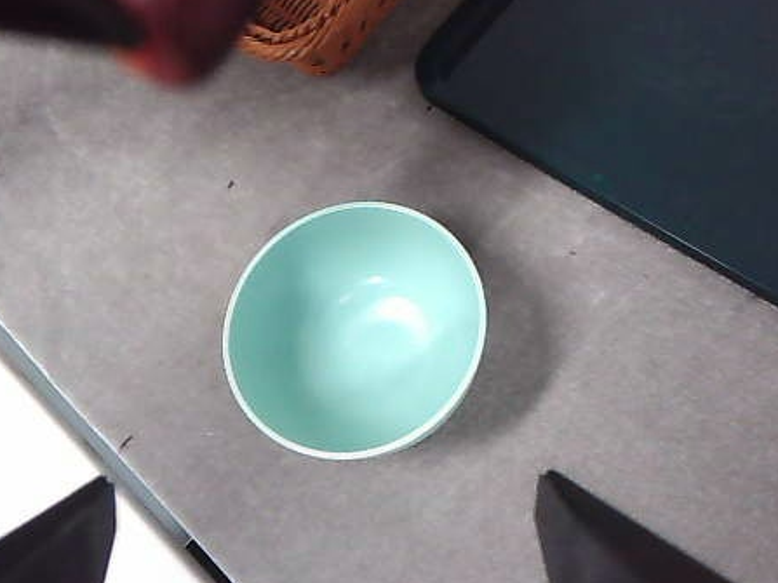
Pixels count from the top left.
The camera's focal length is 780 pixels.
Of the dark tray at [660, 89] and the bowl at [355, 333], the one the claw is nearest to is the bowl.
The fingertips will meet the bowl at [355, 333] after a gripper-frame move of 15 mm right, 82 mm down and 262 mm forward.
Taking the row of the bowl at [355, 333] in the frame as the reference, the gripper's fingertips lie below it.
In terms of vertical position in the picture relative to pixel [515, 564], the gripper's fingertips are further up.
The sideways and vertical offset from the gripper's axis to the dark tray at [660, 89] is 168 mm right and 32 mm up.
